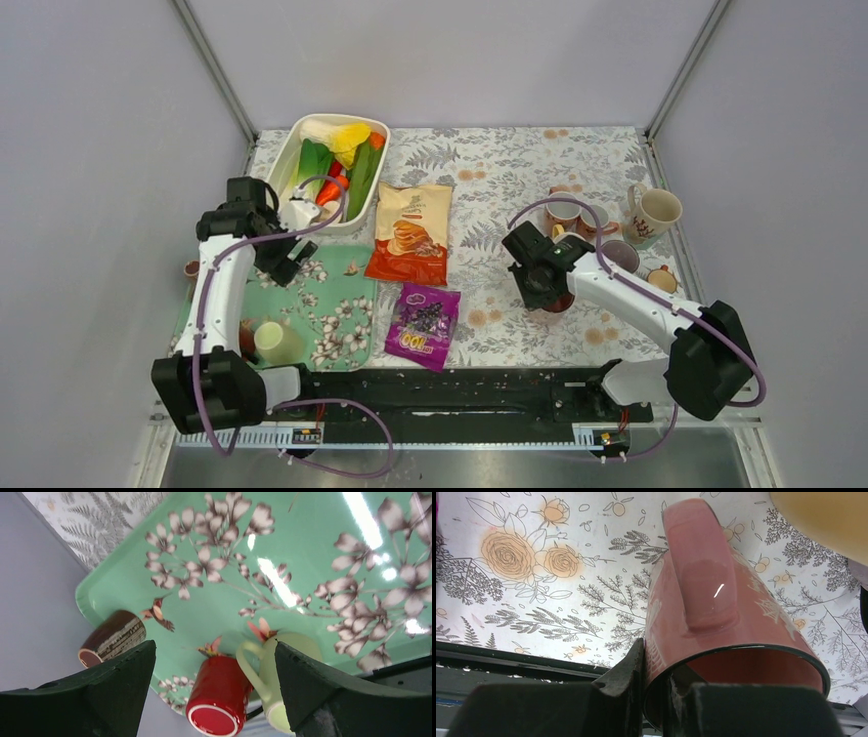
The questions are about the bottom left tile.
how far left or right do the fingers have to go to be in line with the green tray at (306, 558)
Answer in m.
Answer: 0.102 metres to the right
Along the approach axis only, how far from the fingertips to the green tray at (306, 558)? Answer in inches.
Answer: 5.0 inches
